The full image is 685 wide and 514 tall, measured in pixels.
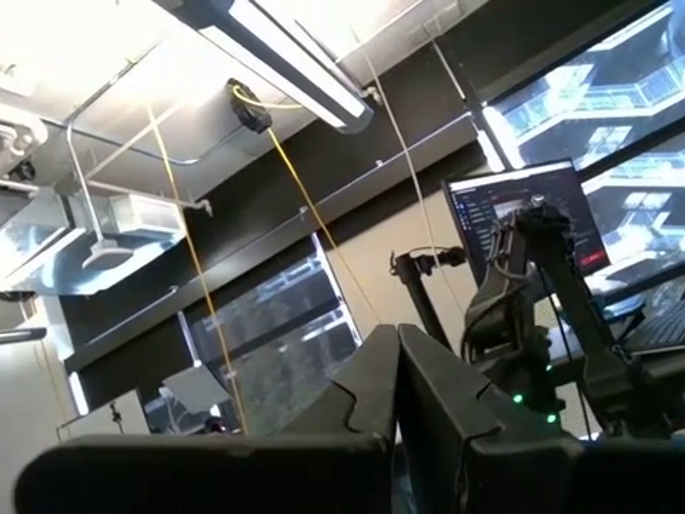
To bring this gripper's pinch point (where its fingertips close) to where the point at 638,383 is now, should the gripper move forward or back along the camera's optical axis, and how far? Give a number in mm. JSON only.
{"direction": "forward", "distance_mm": 518}

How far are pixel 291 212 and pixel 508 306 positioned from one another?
3036mm

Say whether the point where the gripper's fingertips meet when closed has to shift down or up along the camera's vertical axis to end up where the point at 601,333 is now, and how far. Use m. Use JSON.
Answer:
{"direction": "down", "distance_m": 0.091}

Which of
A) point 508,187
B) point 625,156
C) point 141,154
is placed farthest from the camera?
point 141,154

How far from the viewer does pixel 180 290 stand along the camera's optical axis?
12.549ft

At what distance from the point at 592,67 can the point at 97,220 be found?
3.324m

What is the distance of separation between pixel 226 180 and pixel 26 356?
2283mm

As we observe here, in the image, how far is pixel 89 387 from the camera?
415.6cm

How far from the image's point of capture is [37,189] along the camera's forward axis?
2665 millimetres

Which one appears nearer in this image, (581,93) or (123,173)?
(581,93)

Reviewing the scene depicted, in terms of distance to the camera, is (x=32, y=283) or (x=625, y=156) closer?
(x=625, y=156)

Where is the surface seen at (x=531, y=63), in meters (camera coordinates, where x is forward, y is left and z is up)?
(2.889, -1.200, 1.226)

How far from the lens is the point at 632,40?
277.2cm

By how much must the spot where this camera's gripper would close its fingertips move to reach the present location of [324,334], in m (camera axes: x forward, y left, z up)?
(3.317, 0.143, -0.556)

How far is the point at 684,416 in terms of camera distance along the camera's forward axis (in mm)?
646

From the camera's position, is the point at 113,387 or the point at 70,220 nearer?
the point at 70,220

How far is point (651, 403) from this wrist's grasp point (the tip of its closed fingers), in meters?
0.695

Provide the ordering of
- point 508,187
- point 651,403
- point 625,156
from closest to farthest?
point 651,403 < point 508,187 < point 625,156

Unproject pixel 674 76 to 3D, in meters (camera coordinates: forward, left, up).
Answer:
(2.691, -1.989, 1.082)

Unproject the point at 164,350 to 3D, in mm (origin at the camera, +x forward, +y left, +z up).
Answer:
(3880, 1479, -781)

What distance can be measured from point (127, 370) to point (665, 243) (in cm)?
414.9

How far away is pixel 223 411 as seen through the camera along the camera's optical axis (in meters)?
3.600

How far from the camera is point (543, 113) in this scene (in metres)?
2.958

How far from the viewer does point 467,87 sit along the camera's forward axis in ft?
9.930

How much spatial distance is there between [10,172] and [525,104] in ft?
10.239

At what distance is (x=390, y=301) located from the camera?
323.0 cm

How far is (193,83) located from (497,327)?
2627 mm
